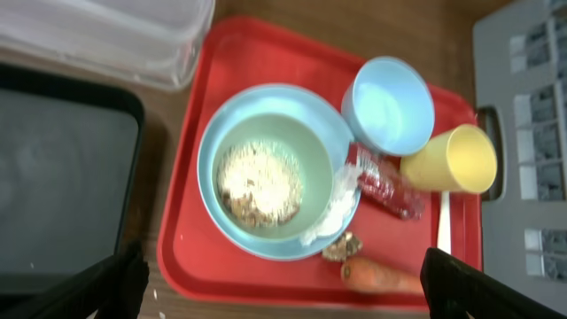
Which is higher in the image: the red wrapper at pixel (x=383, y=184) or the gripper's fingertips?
the red wrapper at pixel (x=383, y=184)
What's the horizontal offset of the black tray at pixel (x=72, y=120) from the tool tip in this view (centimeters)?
19.4 cm left
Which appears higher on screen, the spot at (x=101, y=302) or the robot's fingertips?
the robot's fingertips
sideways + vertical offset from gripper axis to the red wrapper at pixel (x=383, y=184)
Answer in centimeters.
11.3 cm right / 9.8 cm down
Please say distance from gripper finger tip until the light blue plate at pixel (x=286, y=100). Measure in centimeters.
around 26.0 cm
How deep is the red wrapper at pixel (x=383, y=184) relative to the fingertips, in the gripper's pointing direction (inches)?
around 8.4 in
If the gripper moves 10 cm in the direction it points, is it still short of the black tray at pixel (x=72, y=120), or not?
yes
